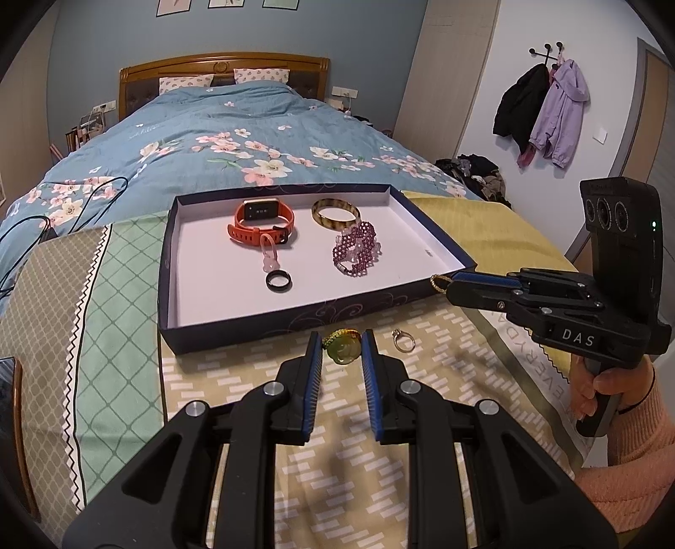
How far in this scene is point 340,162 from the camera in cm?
77.4

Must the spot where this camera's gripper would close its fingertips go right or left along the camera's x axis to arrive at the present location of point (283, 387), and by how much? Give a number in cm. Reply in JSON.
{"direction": "left", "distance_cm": 1.8}

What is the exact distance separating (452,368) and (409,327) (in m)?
0.053

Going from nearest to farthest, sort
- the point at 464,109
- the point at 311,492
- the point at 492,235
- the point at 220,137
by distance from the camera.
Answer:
the point at 311,492
the point at 492,235
the point at 220,137
the point at 464,109

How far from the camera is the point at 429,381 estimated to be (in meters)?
0.180

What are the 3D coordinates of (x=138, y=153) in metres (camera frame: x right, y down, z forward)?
(-0.648, -0.380, 0.580)

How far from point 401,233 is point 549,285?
8.11 inches

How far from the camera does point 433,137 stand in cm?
198.9

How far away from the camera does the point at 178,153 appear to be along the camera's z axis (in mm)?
504

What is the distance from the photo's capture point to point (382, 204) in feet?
1.239

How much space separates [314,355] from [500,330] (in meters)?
0.225

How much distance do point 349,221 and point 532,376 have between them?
10.55 inches

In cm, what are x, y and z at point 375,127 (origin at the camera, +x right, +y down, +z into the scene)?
(36.0, -149.4, 237.8)

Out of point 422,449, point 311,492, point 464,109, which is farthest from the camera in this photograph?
point 464,109

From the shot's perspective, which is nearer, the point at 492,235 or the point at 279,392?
the point at 279,392

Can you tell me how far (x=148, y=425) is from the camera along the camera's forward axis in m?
0.108

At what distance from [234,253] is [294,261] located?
6.1cm

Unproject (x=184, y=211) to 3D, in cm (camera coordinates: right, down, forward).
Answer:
(-18.2, -7.0, 25.9)

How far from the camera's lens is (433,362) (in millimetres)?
194

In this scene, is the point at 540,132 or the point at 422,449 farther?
the point at 540,132

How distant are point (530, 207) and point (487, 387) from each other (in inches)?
66.04

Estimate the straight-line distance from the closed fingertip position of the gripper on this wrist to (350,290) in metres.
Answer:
0.108

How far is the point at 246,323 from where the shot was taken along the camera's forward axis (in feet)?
0.527

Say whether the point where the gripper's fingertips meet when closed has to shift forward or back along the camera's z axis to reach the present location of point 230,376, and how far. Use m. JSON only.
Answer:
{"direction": "forward", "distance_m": 0.024}

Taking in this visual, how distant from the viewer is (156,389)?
0.129 m

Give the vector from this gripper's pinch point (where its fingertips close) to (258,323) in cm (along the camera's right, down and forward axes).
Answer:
(-5.5, 0.0, 3.5)

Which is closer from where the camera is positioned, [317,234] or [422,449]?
[422,449]
